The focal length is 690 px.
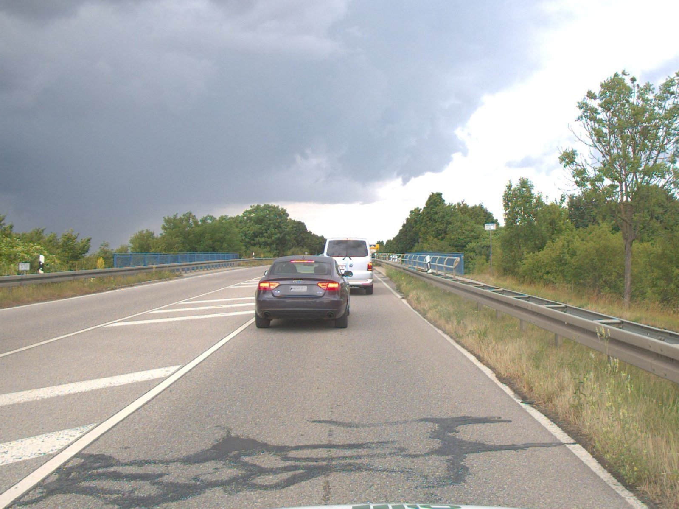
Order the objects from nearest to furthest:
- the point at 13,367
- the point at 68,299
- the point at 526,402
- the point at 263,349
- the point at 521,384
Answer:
1. the point at 526,402
2. the point at 521,384
3. the point at 13,367
4. the point at 263,349
5. the point at 68,299

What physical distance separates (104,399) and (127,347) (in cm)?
398

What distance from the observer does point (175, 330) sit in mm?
13346

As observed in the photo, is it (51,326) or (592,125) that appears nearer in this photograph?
(51,326)

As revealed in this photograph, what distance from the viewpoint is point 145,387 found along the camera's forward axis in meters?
7.80

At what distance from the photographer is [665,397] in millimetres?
6004

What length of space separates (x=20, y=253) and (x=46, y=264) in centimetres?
100

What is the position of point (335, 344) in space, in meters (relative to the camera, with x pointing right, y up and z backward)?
(-0.06, -1.41, -11.27)

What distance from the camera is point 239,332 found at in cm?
1295

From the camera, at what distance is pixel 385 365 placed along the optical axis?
29.8ft

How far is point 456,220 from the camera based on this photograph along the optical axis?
235 ft

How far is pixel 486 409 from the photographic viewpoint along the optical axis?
6641mm

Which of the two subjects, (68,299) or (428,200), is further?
(428,200)

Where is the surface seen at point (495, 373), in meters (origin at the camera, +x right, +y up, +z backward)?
(1.95, -1.42, -8.48)

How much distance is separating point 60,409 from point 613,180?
15424 millimetres

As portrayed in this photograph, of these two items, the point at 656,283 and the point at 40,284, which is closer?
the point at 656,283

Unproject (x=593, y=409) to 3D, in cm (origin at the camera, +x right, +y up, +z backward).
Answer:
(220, -128, -586)

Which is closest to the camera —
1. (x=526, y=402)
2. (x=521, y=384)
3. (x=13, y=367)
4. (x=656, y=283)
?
(x=526, y=402)

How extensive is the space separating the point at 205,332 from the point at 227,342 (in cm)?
157

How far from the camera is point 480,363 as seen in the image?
9.18 m

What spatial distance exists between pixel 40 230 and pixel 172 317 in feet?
62.0

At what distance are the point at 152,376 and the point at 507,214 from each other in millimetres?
27775

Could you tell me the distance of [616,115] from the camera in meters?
19.1
